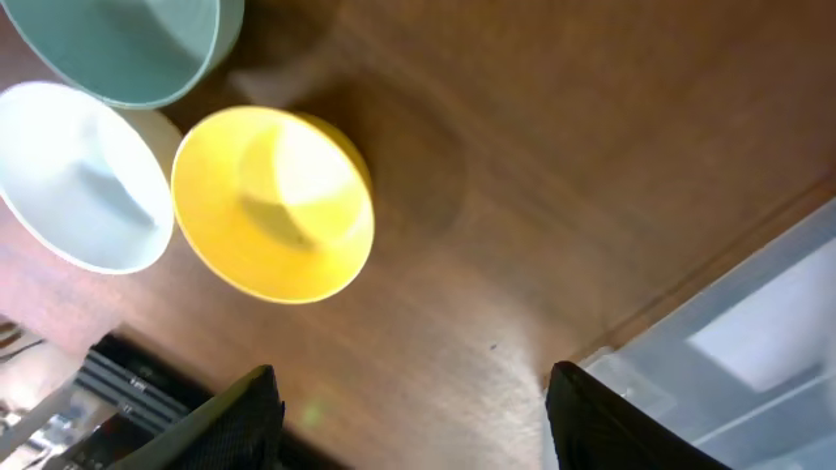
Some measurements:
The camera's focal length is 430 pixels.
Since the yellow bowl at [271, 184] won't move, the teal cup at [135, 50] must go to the right in the image to meet it.
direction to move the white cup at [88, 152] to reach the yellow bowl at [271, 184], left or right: right
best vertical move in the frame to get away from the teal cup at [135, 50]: down
